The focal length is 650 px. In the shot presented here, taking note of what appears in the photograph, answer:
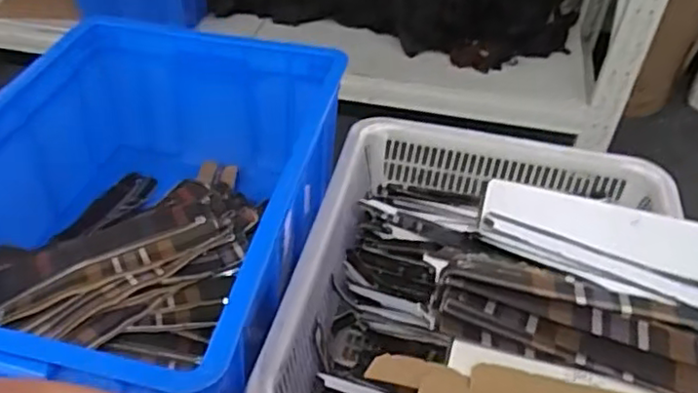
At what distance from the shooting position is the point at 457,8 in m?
1.857

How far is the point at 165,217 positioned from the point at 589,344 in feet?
1.302

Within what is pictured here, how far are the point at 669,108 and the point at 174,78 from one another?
1.771 metres

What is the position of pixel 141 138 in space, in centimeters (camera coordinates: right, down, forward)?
(-30.5, -8.5, 93.7)

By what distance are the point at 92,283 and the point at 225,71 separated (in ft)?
1.238

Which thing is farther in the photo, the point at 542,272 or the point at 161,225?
the point at 161,225

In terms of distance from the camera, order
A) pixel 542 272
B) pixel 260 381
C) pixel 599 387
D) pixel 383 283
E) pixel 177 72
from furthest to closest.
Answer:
pixel 177 72 → pixel 383 283 → pixel 260 381 → pixel 542 272 → pixel 599 387

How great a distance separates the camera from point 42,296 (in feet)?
1.813

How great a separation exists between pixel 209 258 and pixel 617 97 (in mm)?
1376

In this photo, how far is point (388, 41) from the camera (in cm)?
187.7

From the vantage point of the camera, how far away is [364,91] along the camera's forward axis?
1.761 meters

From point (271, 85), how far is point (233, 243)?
11.72 inches

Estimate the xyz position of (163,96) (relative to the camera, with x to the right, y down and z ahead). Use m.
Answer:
(-0.256, -0.138, 0.885)

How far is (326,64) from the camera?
2.676ft

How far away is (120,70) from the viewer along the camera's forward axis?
0.861 m

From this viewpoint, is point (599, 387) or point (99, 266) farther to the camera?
point (99, 266)

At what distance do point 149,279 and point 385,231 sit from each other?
273 mm

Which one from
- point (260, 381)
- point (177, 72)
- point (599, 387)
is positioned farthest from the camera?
point (177, 72)

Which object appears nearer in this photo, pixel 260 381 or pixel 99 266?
pixel 260 381

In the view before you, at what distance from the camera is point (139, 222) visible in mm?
613

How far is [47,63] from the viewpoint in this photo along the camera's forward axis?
2.452 ft

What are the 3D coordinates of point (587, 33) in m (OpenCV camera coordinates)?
(0.758, -0.518, 2.222)

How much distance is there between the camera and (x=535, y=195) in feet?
1.747
